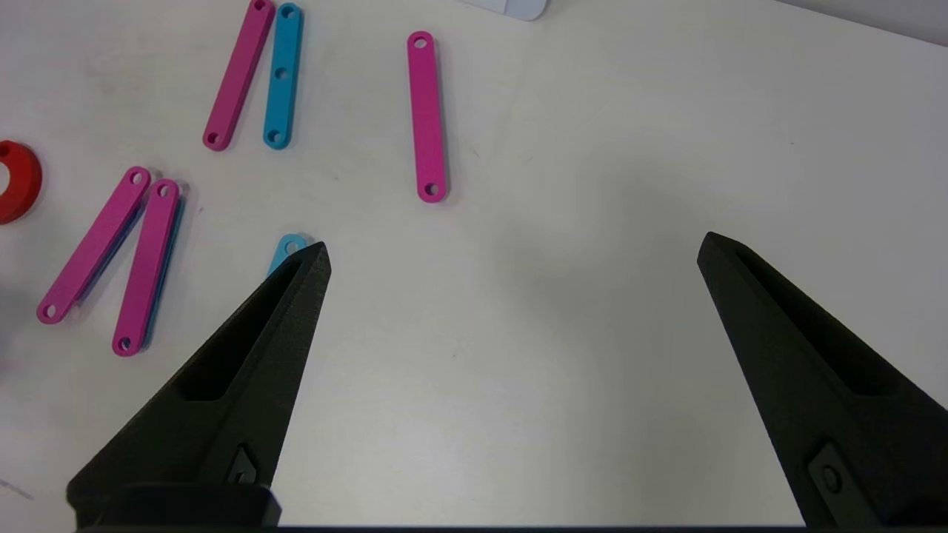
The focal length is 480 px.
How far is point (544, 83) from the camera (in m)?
0.357
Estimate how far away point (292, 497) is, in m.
0.318
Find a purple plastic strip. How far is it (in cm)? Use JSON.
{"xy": [166, 193], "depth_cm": 35.7}
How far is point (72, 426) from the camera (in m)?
0.338
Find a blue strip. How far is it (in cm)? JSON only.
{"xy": [287, 38], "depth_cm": 36.7}
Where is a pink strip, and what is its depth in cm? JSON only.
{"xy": [93, 249], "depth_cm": 34.8}
